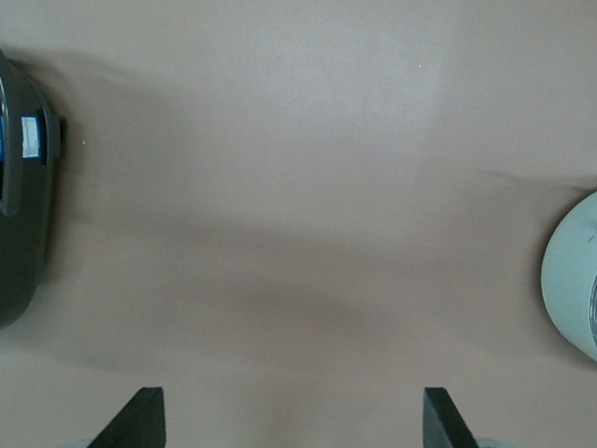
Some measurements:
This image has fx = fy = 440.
How much distance separates the camera from the spot at pixel x=291, y=279?
1: 602 mm
2: 1272 mm
3: 415 mm
4: 875 mm
1

Which one is more distant from the lens: the spot at pixel x=19, y=296 or the spot at pixel x=75, y=259?
1: the spot at pixel x=19, y=296
2: the spot at pixel x=75, y=259
2

Range to the spot at pixel x=221, y=52?
1: 1715 mm
2: 315 mm
3: 975 mm
4: 554 mm
4

Estimate the camera's range to the spot at pixel x=437, y=247.
1: 899 mm
2: 583 mm
2

i need the depth for the spot at pixel x=38, y=208
1: 258 mm
2: 527 mm
2

More than 300 mm between the camera and the spot at pixel x=55, y=96?
1: Yes
2: No
1

